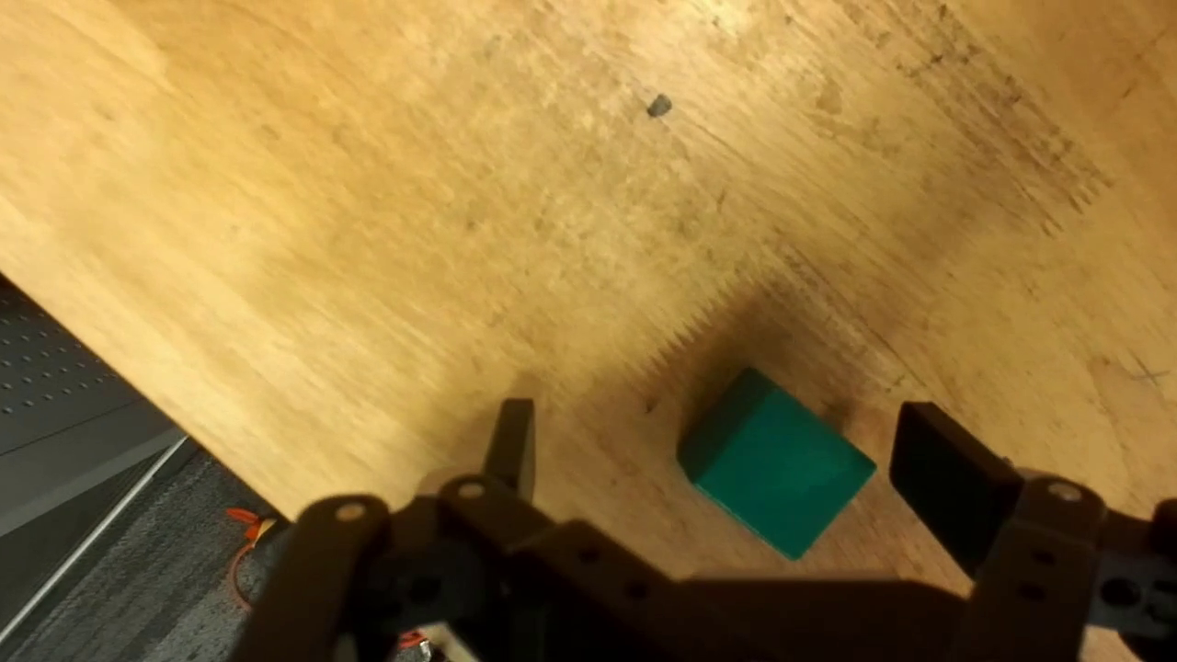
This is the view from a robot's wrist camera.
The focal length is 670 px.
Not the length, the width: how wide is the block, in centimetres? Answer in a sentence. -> I'd put it at 4.1 cm.
